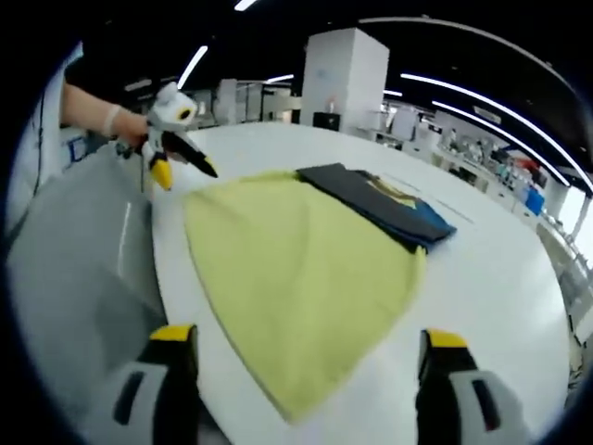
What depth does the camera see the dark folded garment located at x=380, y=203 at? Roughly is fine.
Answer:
13 inches.
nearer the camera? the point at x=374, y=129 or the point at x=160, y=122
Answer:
The point at x=160, y=122.
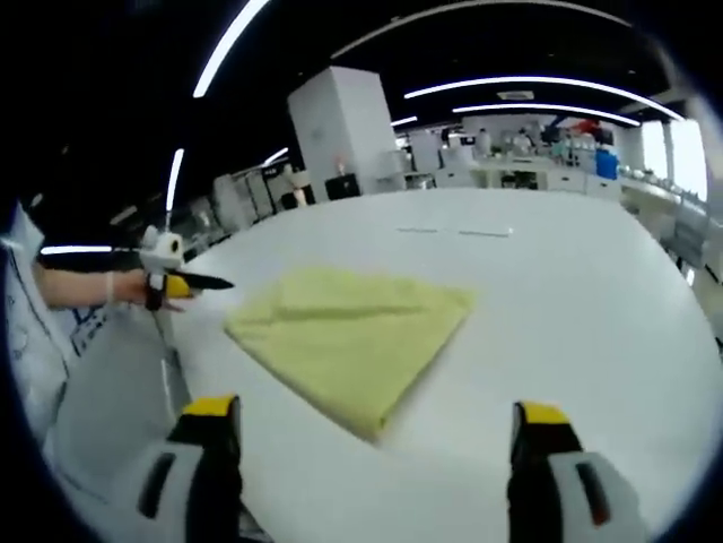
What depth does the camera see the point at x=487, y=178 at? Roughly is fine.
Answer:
95 inches.
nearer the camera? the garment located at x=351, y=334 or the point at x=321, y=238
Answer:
The garment located at x=351, y=334.
